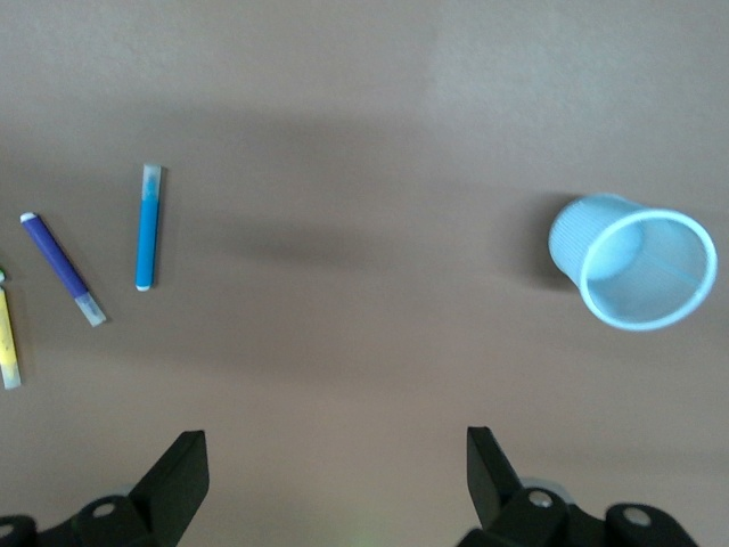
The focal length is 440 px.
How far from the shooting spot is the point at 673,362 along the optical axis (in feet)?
1.418

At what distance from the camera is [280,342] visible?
47.5 centimetres

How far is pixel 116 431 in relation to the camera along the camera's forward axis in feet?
1.802

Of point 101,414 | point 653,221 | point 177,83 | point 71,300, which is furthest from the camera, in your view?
point 101,414

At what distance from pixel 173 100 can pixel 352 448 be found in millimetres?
412

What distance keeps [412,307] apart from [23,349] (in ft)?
1.525

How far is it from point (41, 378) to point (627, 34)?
70.4 centimetres

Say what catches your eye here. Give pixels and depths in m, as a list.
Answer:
- purple marker (64,269): 0.462 m
- upright blue cup (632,262): 0.395 m
- blue marker (147,228): 0.432 m

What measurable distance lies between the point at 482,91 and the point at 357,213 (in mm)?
150

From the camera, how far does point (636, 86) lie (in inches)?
13.83

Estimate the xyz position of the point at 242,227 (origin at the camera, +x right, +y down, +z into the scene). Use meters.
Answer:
(-0.123, -0.047, 0.433)

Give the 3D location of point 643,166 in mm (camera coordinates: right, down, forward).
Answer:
(235, -92, 372)

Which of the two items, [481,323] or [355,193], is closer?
[355,193]

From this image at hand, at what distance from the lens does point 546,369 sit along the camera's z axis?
45.0cm

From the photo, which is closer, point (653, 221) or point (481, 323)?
point (653, 221)

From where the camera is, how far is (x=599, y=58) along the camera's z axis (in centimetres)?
34.7

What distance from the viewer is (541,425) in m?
0.475

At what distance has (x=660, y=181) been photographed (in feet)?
1.229
